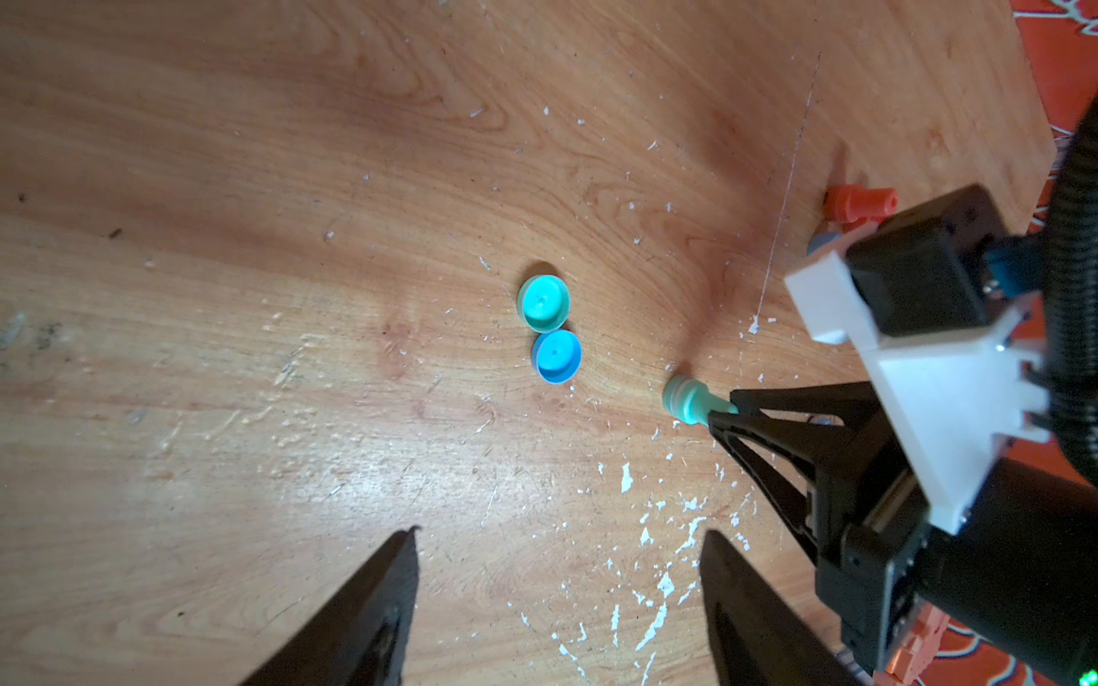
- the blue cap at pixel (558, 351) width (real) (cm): 2.7
